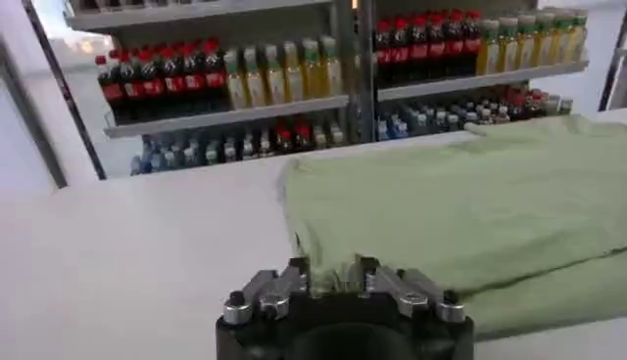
For the log: distance between the shirt located at (460, 206) and the spot at pixel (234, 181)?
[1] 7.0 inches [2] 4.1 inches [3] 12.2 inches
3
Okay, how far behind the shirt located at (460, 206) does the spot at pixel (234, 181) sit?
[1] 4.7 inches [2] 2.3 inches [3] 1.1 inches [4] 9.6 inches
1
Please compare the spot at pixel (244, 22) and the spot at pixel (27, 29) and say which is nearer to the camera.
[1] the spot at pixel (27, 29) [2] the spot at pixel (244, 22)
2
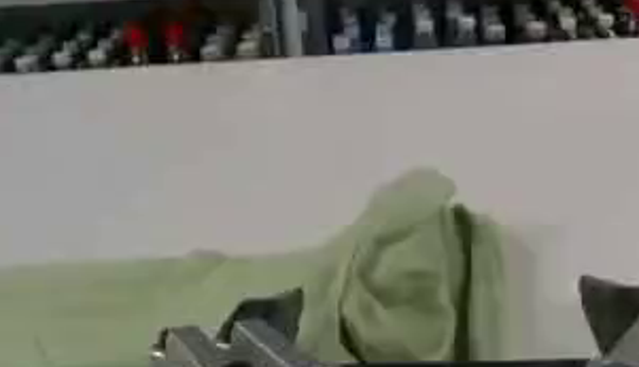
For the log: distance between the shirt located at (410, 259) and the spot at pixel (344, 94)?
[1] 10.3 inches [2] 5.0 inches
1
Okay, how far behind the spot at pixel (1, 83) does the spot at pixel (436, 7) sit?
[1] 31.9 inches [2] 15.5 inches
1
Please compare the spot at pixel (266, 281) and the spot at pixel (71, 7) and say which is nearer to the camera.
[1] the spot at pixel (71, 7) [2] the spot at pixel (266, 281)
2
